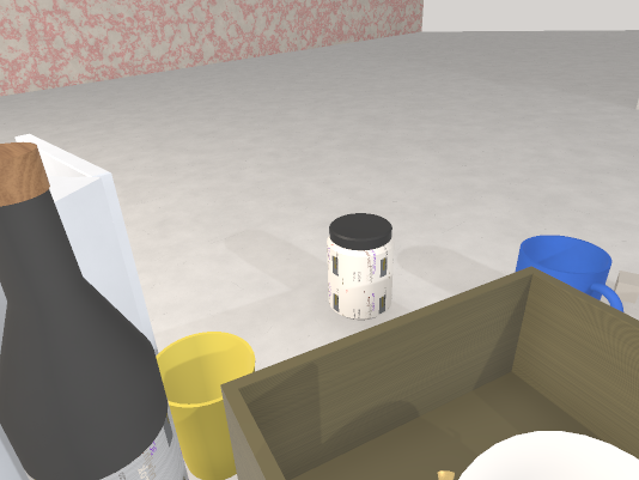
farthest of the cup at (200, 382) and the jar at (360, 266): The jar.
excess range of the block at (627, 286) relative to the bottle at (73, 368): 38 cm.
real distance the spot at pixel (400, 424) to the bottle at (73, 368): 31 cm.
